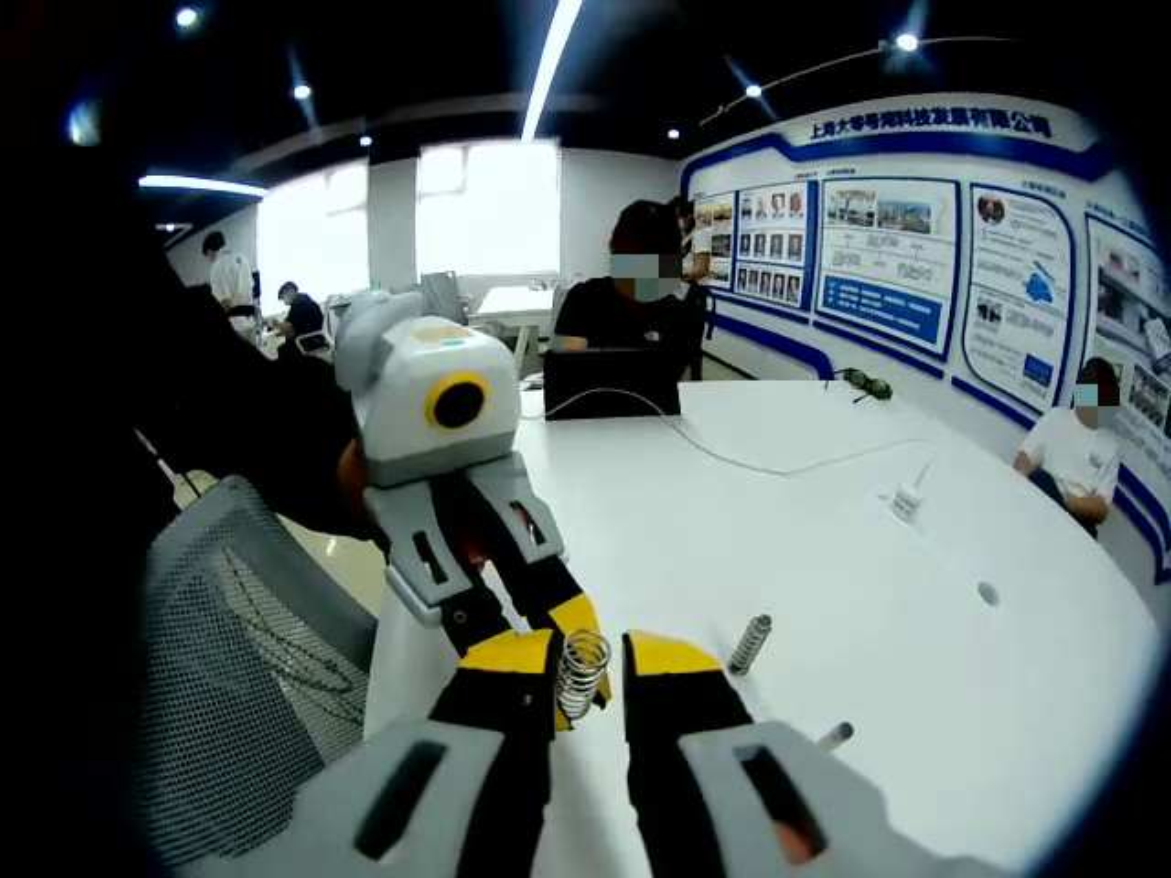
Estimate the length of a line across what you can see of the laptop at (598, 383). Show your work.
True size: about 21.4 cm
Opposite edges: (543, 386), (675, 381)
Size in the image = sqrt((675 - 543)^2 + (386 - 381)^2) = 132 px
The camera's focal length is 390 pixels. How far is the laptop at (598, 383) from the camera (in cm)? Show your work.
Distance = focal length * true size / size in the image = 390 * 21.4 / 132 = 63.2 cm
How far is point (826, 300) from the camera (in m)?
2.260
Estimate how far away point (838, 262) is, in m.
2.033
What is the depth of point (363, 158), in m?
2.967
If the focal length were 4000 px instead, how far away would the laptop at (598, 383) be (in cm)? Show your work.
Distance = focal length * true size / size in the image = 4000 * 21.4 / 132 = 648.5 cm
